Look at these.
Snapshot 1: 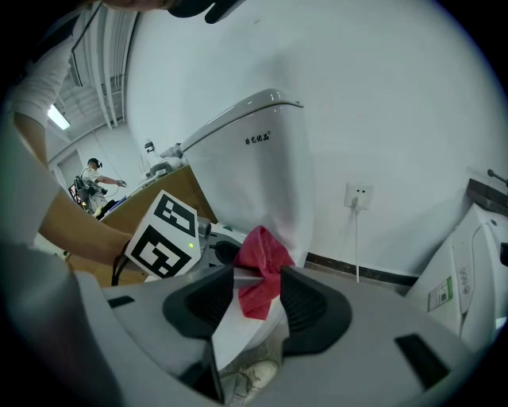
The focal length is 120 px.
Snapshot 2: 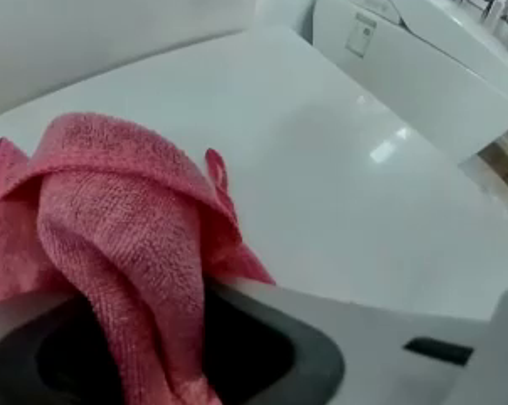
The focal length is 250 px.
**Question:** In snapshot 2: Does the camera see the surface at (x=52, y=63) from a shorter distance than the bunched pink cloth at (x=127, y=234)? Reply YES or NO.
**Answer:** NO

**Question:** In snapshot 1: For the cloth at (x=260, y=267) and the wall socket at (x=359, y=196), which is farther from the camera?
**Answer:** Between the cloth at (x=260, y=267) and the wall socket at (x=359, y=196), the one lying at greater depth is the wall socket.

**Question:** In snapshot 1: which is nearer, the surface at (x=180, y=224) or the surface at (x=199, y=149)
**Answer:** Of the surface at (x=180, y=224) and the surface at (x=199, y=149), nearest the camera position is the surface at (x=180, y=224).

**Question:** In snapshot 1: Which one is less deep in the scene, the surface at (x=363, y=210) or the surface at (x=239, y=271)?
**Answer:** Between the surface at (x=239, y=271) and the surface at (x=363, y=210), the nearer to the camera turns out to be the surface at (x=239, y=271).

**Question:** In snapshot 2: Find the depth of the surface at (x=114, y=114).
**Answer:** Looking through the camera, the surface at (x=114, y=114) is about 15.6 centimetres away.

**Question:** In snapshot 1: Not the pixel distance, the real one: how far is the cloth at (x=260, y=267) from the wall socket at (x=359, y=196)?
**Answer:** The actual distance between the cloth at (x=260, y=267) and the wall socket at (x=359, y=196) is close to 36.6 centimetres.

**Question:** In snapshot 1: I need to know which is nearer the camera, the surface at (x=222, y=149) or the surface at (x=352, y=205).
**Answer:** Out of the surface at (x=222, y=149) and the surface at (x=352, y=205), closest to the camera is the surface at (x=222, y=149).

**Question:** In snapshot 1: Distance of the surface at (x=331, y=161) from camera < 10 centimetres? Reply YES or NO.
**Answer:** NO

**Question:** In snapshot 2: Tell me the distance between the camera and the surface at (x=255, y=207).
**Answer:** From where the picture was taken, the surface at (x=255, y=207) is about 16.5 centimetres away.

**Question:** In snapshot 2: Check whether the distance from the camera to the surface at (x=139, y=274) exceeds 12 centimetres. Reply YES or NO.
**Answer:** NO

